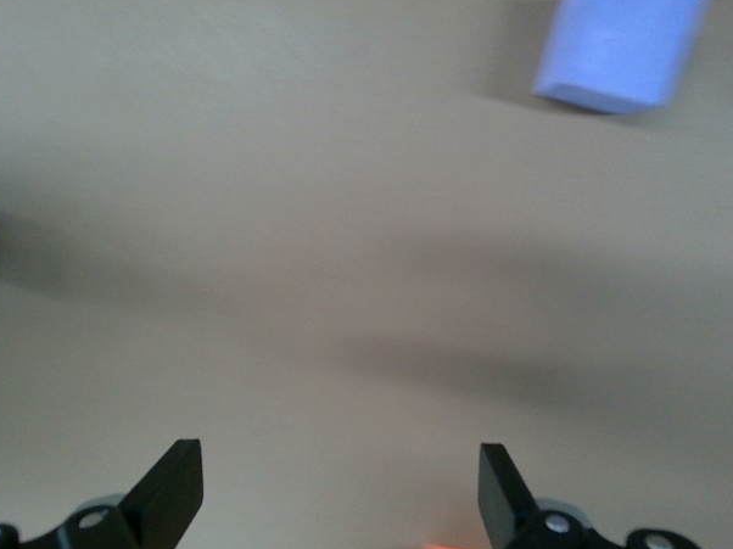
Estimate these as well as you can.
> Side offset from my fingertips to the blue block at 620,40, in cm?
right: 14.7 cm
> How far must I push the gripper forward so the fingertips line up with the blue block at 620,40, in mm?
114 mm
